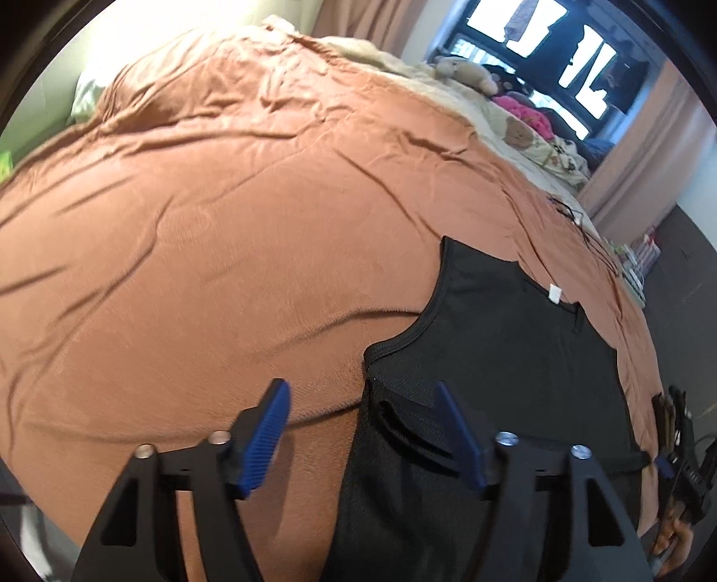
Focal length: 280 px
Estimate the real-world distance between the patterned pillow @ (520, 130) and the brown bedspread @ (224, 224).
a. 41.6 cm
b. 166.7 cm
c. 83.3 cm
b. 166.7 cm
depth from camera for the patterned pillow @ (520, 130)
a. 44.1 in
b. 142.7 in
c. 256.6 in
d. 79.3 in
a. 44.1 in
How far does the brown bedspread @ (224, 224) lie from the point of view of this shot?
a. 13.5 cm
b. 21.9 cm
b. 21.9 cm
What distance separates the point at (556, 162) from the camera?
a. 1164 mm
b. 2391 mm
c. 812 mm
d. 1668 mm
a. 1164 mm
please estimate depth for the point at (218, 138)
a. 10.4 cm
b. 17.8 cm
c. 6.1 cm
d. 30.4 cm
d. 30.4 cm
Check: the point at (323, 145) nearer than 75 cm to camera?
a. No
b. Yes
b. Yes
